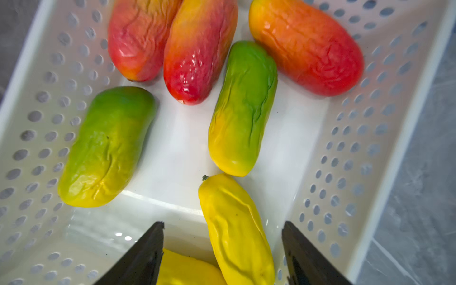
Can the camera see the yellow mango right now? (Y/N) Y
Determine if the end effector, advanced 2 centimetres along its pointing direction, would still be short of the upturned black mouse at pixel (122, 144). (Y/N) There isn't an upturned black mouse in this view.
